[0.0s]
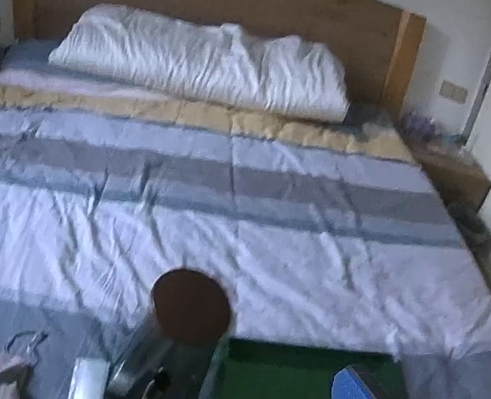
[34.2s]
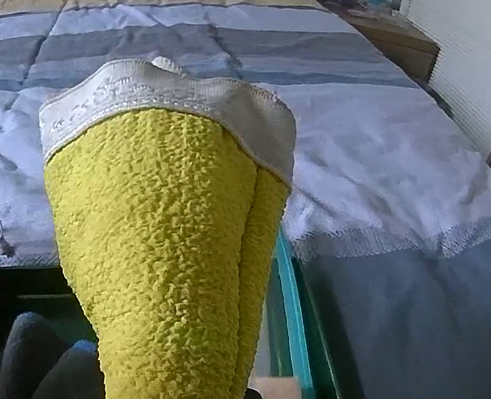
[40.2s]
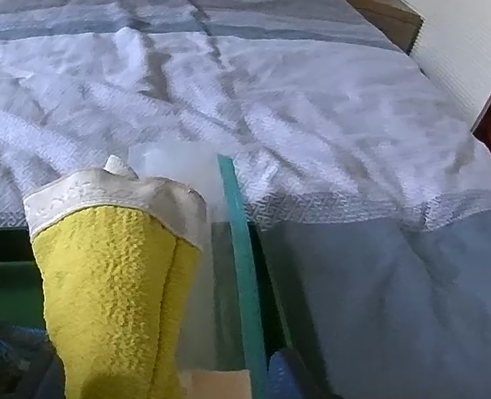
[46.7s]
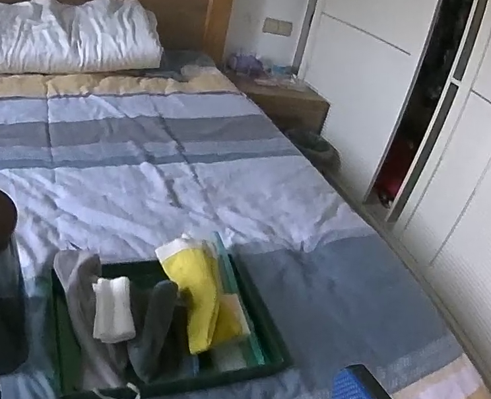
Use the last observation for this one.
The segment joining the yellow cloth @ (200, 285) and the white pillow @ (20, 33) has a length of 118 cm.
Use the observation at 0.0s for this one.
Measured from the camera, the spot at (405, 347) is 79 cm away.
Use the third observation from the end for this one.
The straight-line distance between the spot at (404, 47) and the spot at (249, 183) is 158 cm.
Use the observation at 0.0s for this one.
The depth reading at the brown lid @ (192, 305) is 50 cm.
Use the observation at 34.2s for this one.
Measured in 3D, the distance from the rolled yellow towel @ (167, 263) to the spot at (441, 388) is 27 cm.
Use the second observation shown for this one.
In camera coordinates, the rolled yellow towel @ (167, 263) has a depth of 9 cm.
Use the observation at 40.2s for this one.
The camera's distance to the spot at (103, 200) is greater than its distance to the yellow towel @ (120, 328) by 4 cm.
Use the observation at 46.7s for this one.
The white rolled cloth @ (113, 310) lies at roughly 52 cm from the camera.
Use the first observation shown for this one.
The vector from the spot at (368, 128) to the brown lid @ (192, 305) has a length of 134 cm.
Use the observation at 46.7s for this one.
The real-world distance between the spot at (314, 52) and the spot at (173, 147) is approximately 140 cm.
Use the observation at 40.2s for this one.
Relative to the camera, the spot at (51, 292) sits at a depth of 16 cm.
